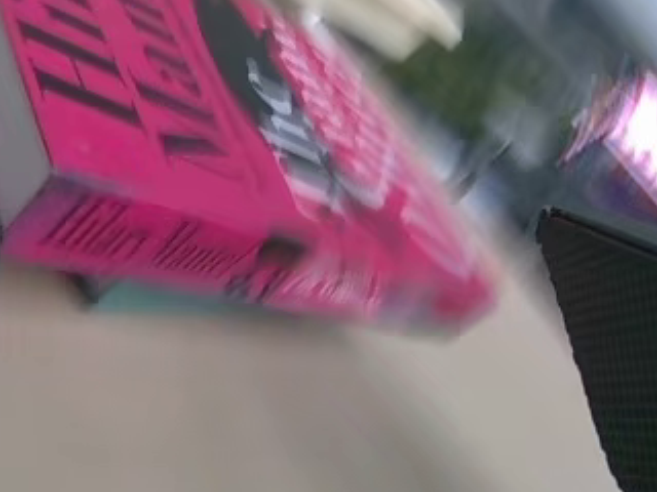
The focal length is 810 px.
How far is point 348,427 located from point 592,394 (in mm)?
232

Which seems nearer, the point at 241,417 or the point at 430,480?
the point at 241,417

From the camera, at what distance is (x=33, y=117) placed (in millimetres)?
174

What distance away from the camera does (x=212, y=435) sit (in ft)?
0.841

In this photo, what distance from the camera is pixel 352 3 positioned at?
523 mm

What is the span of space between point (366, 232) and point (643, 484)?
204mm

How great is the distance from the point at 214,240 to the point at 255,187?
1.29 inches

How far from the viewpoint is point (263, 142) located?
0.268 metres

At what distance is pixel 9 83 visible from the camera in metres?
0.182

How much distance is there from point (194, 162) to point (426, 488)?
0.187 m

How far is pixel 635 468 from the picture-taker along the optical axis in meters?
0.091

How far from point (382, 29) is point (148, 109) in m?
0.385

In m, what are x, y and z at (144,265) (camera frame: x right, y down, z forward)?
(-0.047, 0.005, 0.205)

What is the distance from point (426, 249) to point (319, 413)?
0.078 m

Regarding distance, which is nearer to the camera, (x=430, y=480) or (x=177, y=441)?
(x=177, y=441)

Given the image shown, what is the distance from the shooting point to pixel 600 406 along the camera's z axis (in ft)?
0.325

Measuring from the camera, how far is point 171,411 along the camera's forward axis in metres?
0.247

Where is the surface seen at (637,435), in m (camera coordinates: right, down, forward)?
(0.031, 0.019, 0.091)

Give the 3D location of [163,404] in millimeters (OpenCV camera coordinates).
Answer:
(-51, 49, 247)

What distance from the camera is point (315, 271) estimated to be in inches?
10.14
